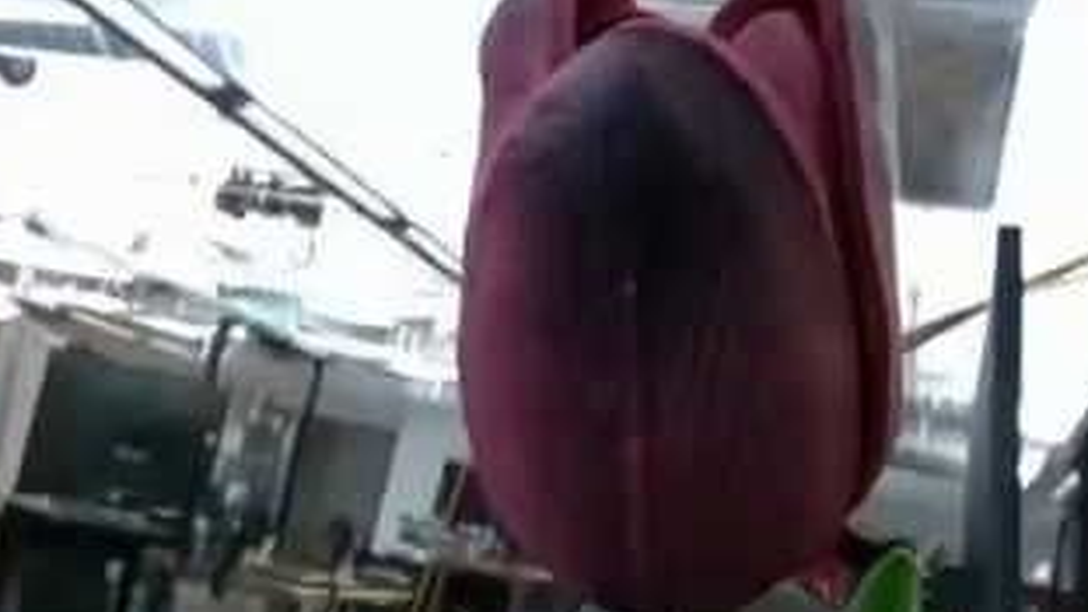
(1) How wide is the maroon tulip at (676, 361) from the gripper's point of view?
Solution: Width-wise, the maroon tulip at (676, 361) comes in at 0.030 metres.
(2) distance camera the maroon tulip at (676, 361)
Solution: The camera is separated from the maroon tulip at (676, 361) by 0.073 metres.
